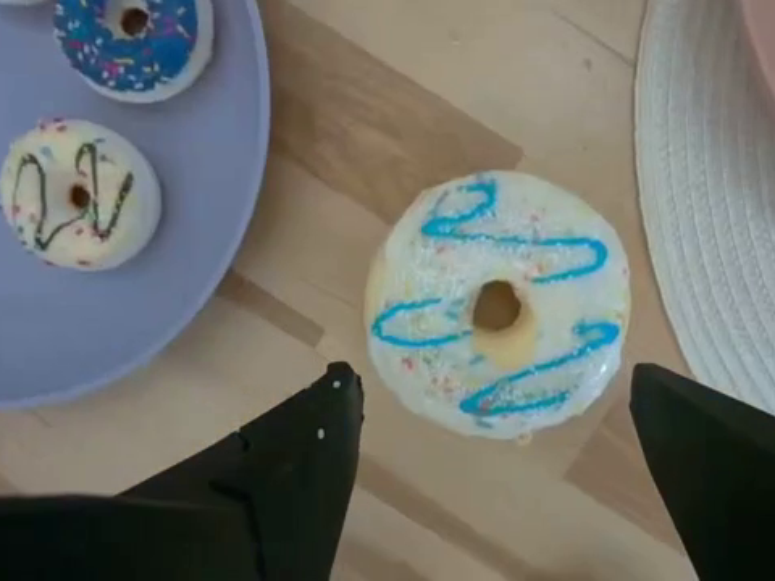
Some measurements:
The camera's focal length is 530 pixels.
Operator: Which is farther away in this picture, the lavender plate or the white donut at pixel (x=496, y=231)?
Robot: The lavender plate.
Operator: Give me the width of the white donut at pixel (x=496, y=231), please. Give it in cm. A rough figure will do.
Robot: About 8 cm.
Operator: Let me check the distance from the lavender plate at pixel (x=44, y=330) to the white donut at pixel (x=496, y=231). Give it in cm. A rough figure will do.
Robot: About 16 cm.
